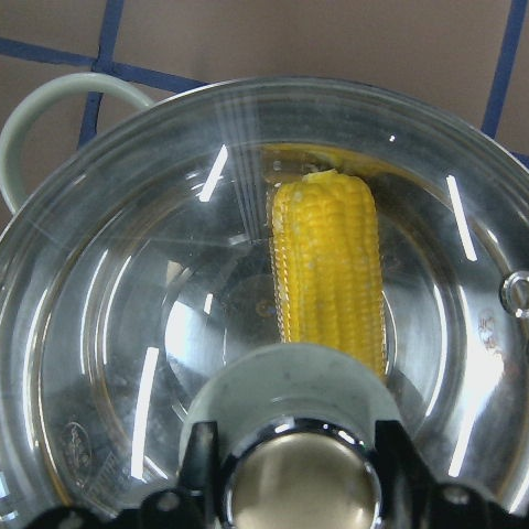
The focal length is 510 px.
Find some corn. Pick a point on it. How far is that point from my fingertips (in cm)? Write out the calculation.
Where the fingertips would meet: at (295, 449), depth ≈ 16.0 cm
Corn: at (325, 225), depth ≈ 22.5 cm
Ahead = object depth − fingertip depth = 22.5 − 16.0 = 6.5 cm
Right of the fingertips ≈ 1.8 cm
Down from the fingertips ≈ -7.5 cm
Straight-line distance = √(ahead² + right² + down²) = √(6.5² + 1.8² + (-7.5)²) = 10.1 cm
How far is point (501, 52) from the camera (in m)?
0.318
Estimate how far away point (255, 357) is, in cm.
15.4
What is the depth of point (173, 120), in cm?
18.8
